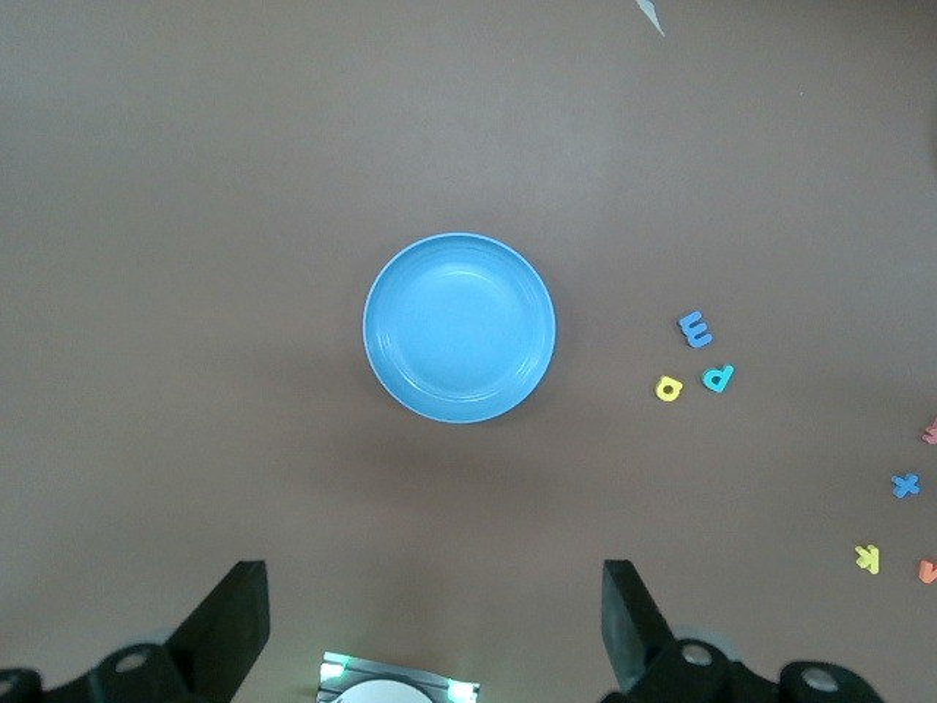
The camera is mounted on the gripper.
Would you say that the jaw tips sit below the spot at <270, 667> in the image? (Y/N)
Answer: N
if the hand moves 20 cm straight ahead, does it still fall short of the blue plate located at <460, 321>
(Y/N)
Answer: Y
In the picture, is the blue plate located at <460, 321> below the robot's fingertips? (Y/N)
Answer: N
